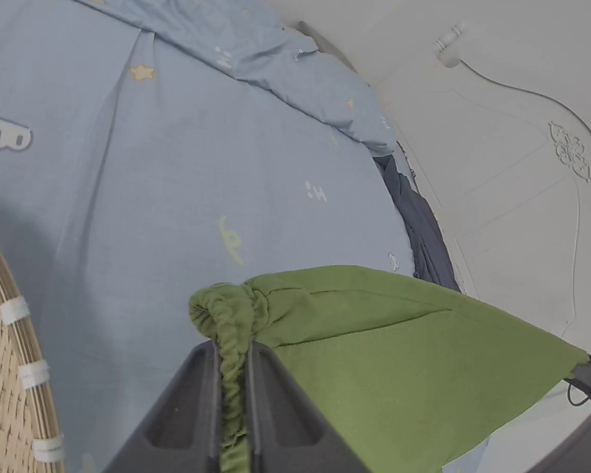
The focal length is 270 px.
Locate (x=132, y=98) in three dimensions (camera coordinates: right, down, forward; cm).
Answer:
(-17.3, -15.0, 23.4)

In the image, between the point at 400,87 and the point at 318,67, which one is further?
the point at 400,87

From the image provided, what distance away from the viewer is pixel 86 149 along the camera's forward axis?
0.574ft

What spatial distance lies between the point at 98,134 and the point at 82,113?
1.16 inches

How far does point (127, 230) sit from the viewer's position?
0.184m

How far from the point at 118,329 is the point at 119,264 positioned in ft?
0.157

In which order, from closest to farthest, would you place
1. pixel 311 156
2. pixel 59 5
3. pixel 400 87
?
pixel 59 5
pixel 311 156
pixel 400 87

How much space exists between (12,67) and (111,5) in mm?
216

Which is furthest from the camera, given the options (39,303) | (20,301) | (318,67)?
(318,67)

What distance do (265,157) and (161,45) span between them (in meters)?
0.238

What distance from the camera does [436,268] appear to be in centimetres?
72.2

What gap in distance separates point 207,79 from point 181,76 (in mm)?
52

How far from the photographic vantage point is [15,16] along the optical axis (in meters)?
0.138

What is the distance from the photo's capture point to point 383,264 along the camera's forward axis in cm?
49.8

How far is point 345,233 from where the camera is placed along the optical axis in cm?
44.1

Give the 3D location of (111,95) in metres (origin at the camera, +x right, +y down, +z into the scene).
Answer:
(-0.185, -0.145, 0.212)

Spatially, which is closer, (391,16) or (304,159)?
(304,159)

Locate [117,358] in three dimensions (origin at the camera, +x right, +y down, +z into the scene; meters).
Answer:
(-0.111, 0.084, 0.146)

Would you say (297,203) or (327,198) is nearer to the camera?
(297,203)

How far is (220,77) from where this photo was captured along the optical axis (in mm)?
381

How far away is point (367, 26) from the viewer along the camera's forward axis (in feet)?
4.483

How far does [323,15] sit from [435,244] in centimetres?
132.4

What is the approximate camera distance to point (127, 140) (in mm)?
212
